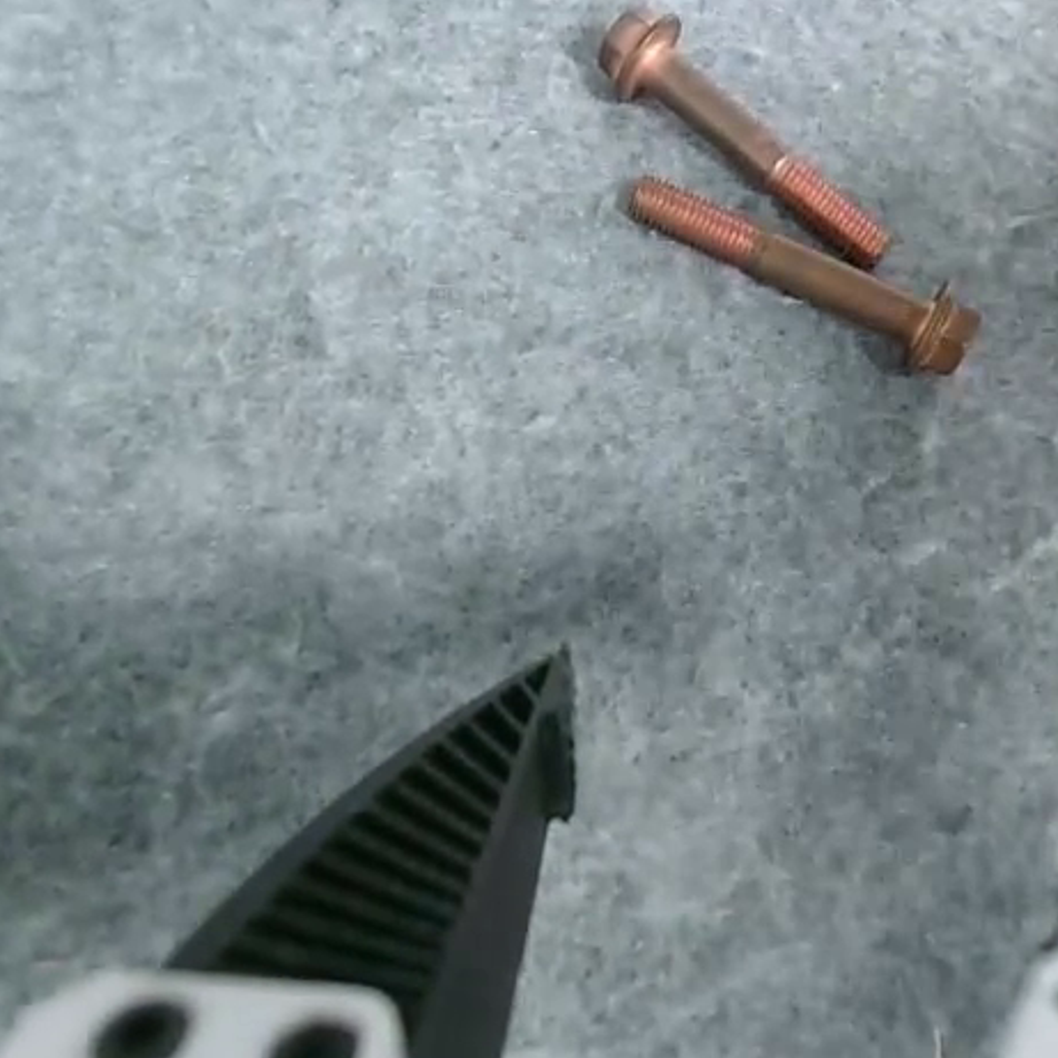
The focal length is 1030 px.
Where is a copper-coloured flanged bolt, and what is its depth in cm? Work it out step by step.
Pixel: (641, 58)
Edge pixels: (614, 23), (834, 247)
Size in the image = sqrt((834 - 614)^2 + (247 - 23)^2) = 314 px
Physical size ≈ 6.6 cm
Distance = focal length * physical size / size in the image = 1030 * 6.6 / 314 = 21.6 cm
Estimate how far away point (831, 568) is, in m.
0.197
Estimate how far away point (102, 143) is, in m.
0.200
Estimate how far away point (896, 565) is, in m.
0.199
